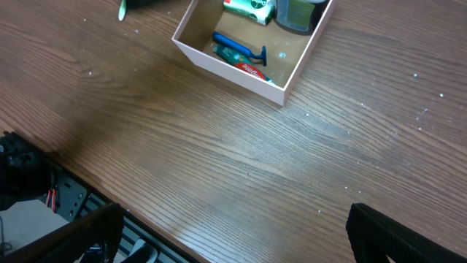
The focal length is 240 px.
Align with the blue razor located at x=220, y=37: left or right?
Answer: left
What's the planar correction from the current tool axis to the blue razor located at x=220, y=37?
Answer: left: 2.3 cm, up: 4.6 cm
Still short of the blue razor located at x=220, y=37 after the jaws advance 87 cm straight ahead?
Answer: no
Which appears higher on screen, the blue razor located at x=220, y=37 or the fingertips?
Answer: the blue razor located at x=220, y=37
